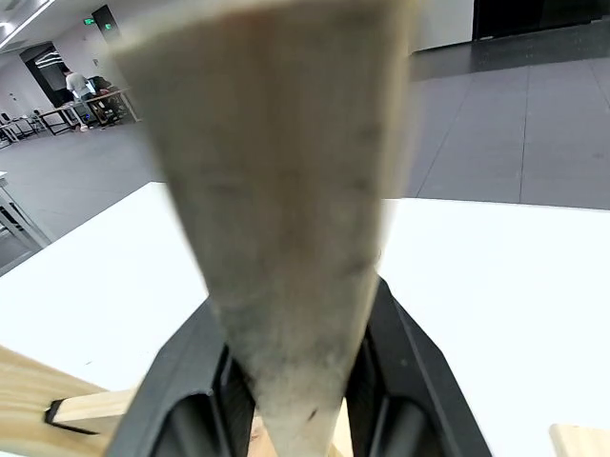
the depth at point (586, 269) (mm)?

Its depth is about 269mm.

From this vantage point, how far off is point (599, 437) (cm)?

Point (599, 437) sits about 17.6cm away.

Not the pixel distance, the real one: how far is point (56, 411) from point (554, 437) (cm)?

approx 30.4cm

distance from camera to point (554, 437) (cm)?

Estimated at 18.5cm.

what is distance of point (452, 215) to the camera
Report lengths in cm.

About 37.5cm.

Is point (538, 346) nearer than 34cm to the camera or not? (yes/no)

Yes

